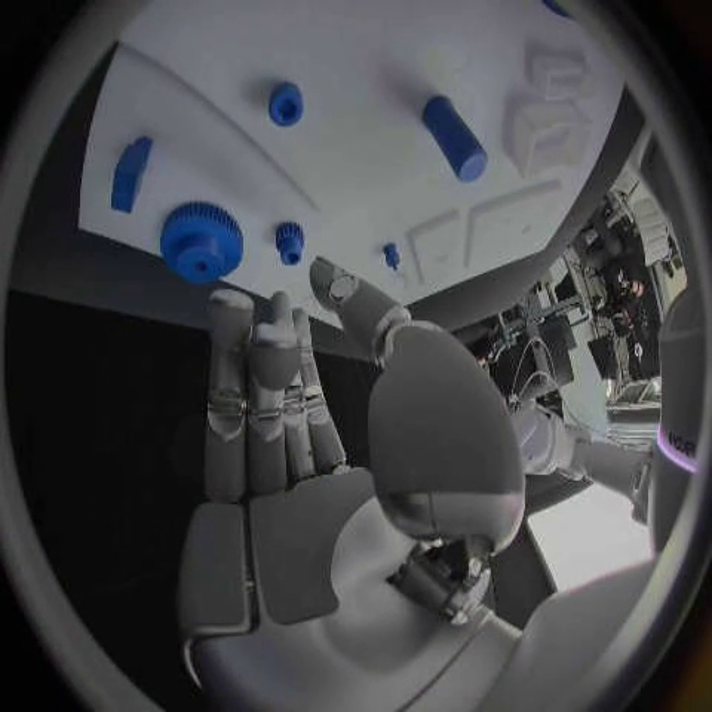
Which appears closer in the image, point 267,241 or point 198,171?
point 198,171

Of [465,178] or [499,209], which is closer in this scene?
[465,178]

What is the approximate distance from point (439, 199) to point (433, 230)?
0.027 metres

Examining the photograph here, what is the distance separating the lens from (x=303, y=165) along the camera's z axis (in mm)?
87

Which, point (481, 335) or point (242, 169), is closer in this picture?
point (242, 169)

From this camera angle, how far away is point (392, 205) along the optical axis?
0.138 metres

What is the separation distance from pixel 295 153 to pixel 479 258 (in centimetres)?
25.8

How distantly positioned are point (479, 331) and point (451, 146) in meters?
1.733

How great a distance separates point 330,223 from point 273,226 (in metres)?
0.043

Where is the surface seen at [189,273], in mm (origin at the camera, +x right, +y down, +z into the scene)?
(-115, -46, 111)

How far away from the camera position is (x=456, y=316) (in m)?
0.516

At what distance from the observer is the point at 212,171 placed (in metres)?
0.078

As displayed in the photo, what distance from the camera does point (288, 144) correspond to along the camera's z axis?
74 mm

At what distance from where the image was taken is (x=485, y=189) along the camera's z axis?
0.127 metres

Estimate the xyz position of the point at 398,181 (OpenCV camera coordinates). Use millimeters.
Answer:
(32, -93, 113)

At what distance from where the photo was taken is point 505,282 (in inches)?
13.43

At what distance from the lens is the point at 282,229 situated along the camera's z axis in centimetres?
13.1

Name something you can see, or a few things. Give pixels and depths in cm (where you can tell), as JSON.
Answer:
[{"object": "board", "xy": [356, 89]}, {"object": "blue gear", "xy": [200, 242], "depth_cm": 9.7}, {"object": "blue cylinder", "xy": [454, 137]}]
